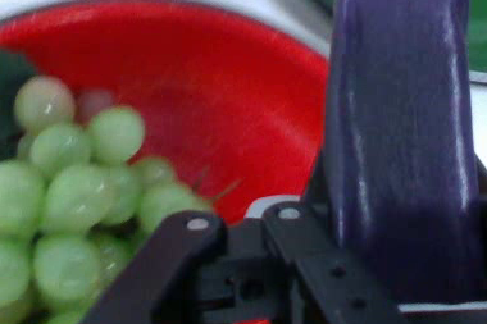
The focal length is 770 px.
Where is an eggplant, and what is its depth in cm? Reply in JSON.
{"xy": [399, 151], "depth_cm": 15.4}
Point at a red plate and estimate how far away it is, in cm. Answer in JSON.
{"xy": [228, 91], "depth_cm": 31.9}
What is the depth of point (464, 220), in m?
0.150
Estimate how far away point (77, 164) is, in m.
0.258
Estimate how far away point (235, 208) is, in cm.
32.1
